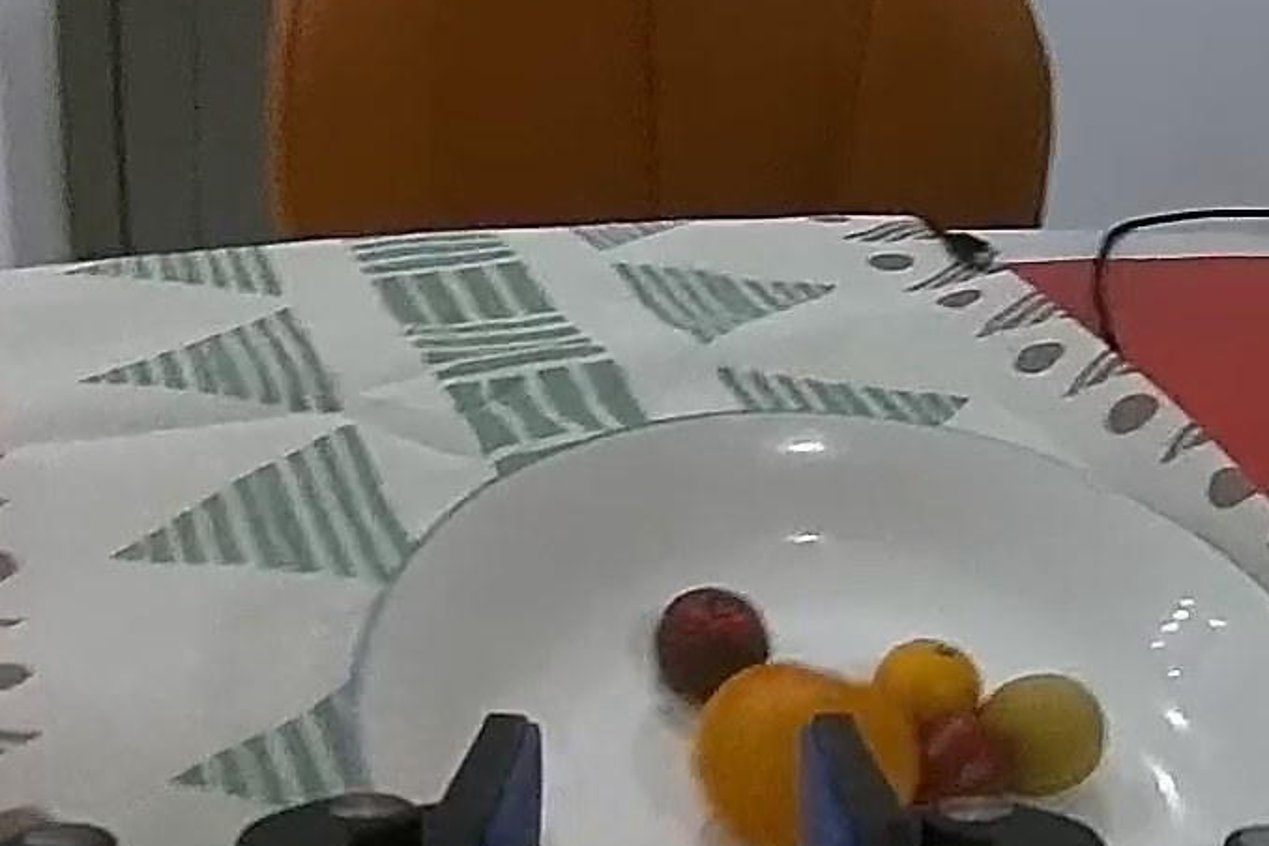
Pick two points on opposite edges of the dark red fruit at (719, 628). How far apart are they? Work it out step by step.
Real span ≈ 2.5 cm
Edges: (659, 669), (754, 606)
Span in pixels = √((754 - 659)² + (669 - 606)²) = 114 px
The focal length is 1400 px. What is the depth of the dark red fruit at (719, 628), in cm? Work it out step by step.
Depth = focal length × real span / span in pixels = 1400 × 2.5 / 114 = 30.7 cm
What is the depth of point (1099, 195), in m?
1.265
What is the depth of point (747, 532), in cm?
33.8
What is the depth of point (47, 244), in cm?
160.8
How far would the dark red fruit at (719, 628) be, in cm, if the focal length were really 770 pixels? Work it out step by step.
Depth = focal length × real span / span in pixels = 770 × 2.5 / 114 = 16.9 cm
